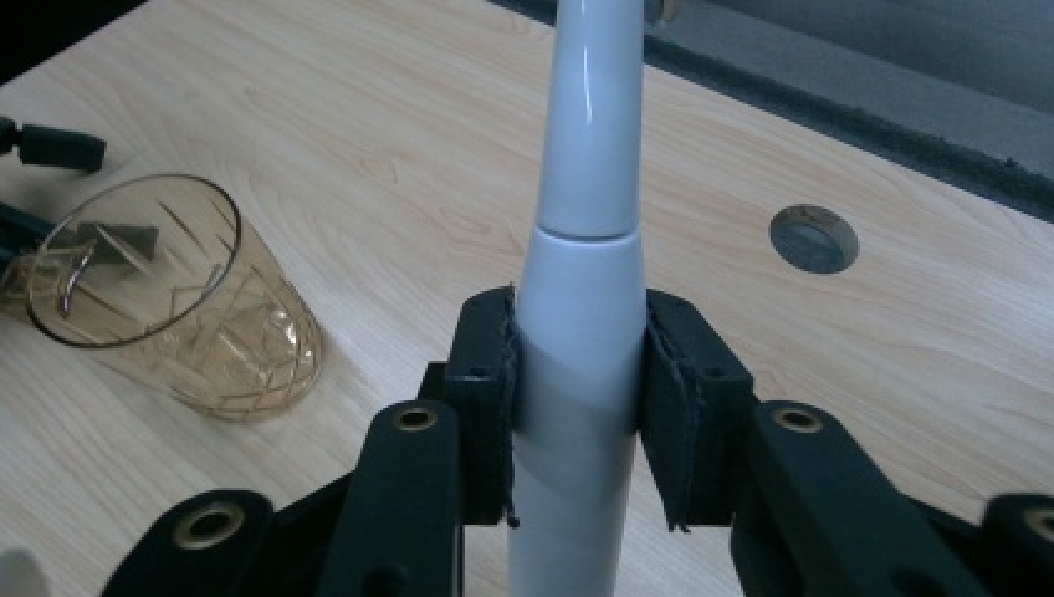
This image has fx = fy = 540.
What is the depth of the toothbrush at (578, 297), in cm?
8.8
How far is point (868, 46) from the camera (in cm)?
126.5
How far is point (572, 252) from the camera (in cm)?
8.0
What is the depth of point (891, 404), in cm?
26.1
